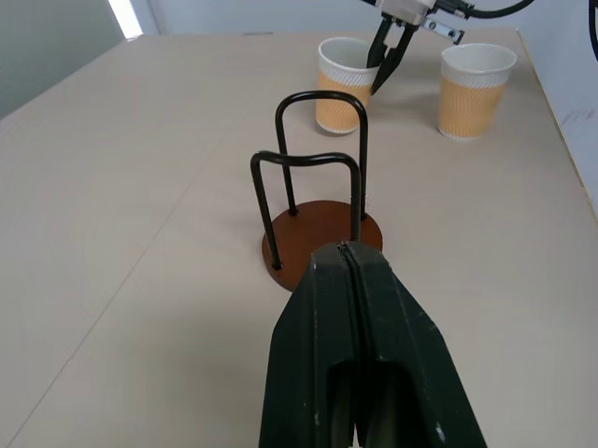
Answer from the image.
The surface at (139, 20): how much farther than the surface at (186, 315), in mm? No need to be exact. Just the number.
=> 580
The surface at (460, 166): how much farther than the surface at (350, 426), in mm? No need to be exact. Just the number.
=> 315
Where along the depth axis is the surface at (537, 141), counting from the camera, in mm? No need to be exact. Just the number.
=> 395
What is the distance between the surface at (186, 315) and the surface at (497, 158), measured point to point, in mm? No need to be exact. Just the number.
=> 341
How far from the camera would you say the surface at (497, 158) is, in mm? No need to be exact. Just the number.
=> 383
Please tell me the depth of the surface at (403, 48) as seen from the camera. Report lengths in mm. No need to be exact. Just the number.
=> 372
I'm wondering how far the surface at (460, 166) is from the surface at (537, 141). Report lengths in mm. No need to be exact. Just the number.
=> 97
